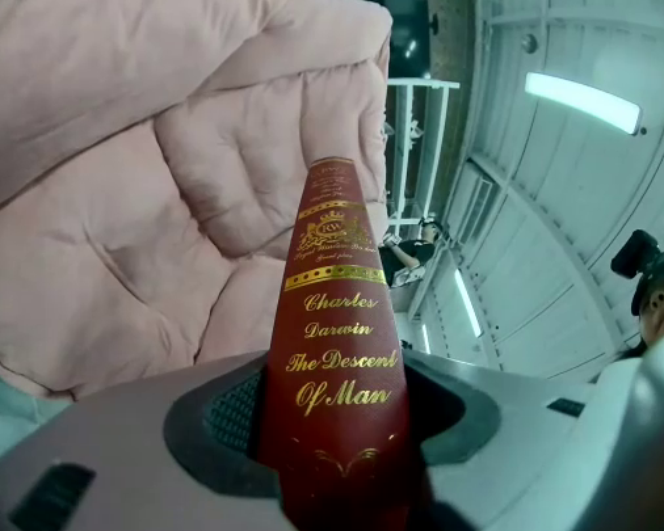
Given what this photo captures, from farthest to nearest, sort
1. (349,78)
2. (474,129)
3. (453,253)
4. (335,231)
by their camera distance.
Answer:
(453,253) > (474,129) > (349,78) > (335,231)

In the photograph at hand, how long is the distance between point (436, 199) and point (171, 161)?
11.858 ft

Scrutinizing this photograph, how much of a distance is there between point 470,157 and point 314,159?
329.2 cm

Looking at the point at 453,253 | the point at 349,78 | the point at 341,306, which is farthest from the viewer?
the point at 453,253

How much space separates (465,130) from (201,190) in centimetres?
341.2

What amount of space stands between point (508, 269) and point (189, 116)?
10.595 ft

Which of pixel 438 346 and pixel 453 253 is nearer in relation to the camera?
pixel 453 253

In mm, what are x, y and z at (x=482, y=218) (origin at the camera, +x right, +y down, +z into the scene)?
(2253, -683, 2506)

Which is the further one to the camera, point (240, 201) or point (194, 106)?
point (240, 201)

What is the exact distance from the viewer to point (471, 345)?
117.76 inches

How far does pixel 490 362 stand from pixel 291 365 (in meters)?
3.410

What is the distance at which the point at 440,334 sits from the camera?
4152 mm

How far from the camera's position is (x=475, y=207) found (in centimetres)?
247.1

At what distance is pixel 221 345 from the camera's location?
317 mm

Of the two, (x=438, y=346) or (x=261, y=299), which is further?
(x=438, y=346)

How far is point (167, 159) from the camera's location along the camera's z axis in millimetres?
255

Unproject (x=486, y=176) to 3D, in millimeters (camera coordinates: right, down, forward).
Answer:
(2142, -1211, 2181)

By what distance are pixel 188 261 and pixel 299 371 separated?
38.4cm

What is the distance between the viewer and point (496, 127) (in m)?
1.875

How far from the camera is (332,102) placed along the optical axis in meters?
0.342

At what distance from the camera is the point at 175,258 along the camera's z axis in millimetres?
313

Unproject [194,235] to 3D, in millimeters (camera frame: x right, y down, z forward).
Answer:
(-282, -59, 359)

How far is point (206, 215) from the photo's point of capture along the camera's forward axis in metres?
0.371
